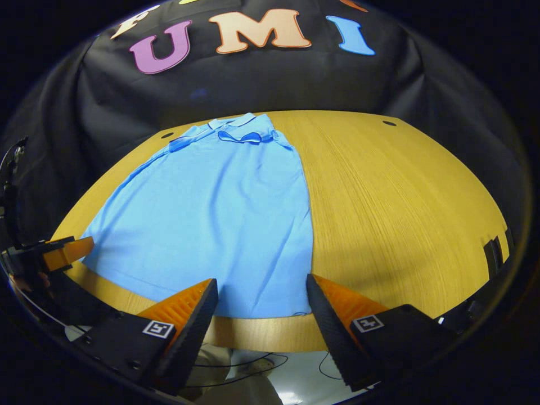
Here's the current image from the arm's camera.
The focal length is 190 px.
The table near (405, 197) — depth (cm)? approx. 20.2 centimetres
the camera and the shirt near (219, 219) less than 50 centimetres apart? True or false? true
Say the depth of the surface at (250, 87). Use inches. approx. 22.5 inches
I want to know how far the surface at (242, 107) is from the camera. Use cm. approx. 63.9 centimetres
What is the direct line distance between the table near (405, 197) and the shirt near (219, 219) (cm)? approx. 25.4 centimetres
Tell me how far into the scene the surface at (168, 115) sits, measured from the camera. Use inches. approx. 24.6 inches
